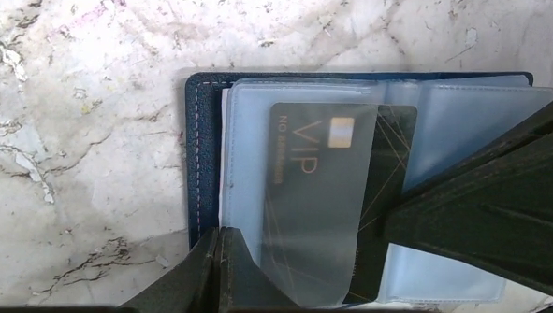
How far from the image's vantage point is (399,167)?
0.163 meters

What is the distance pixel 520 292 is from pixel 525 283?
0.395 feet

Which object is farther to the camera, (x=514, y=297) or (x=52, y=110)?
(x=514, y=297)

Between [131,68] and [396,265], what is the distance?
13.2 cm

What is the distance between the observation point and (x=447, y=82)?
0.168m

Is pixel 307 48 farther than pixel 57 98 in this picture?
Yes

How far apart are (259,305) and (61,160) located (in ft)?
0.284

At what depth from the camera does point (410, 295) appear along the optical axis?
18.4 centimetres

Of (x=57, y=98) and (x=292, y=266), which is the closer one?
(x=57, y=98)

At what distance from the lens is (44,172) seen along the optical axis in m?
0.123

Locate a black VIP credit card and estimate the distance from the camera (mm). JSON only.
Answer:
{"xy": [316, 171], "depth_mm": 154}

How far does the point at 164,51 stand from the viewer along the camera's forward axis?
0.134 meters

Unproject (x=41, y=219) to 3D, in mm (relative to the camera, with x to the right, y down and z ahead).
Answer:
(-77, 20, 125)

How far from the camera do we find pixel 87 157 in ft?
0.420

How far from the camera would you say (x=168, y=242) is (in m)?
0.145

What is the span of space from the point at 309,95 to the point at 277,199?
0.130ft

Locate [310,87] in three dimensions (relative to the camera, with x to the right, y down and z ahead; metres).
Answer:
(0.012, -0.025, 0.149)

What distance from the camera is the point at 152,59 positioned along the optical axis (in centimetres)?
13.2
